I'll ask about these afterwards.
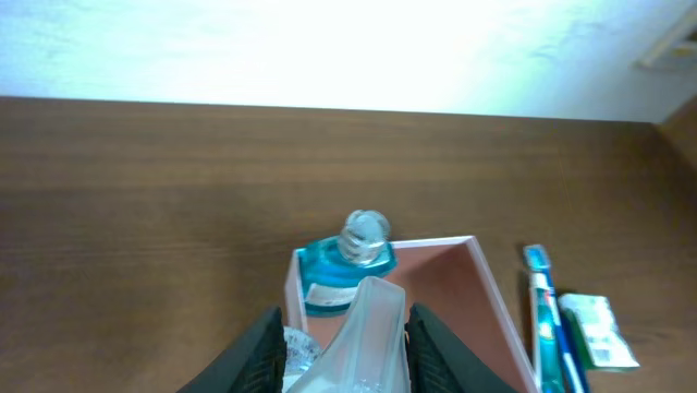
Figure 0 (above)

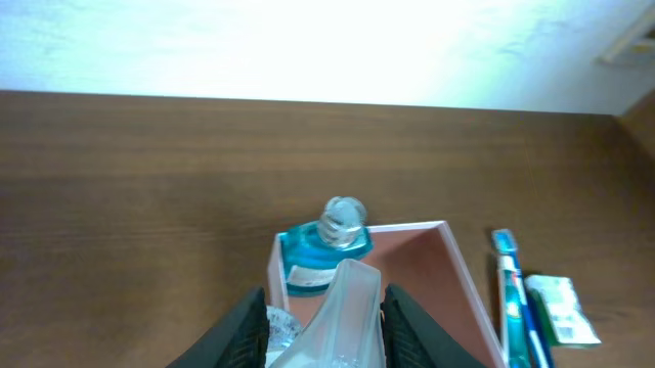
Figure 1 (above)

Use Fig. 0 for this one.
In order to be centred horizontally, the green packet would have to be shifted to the left.
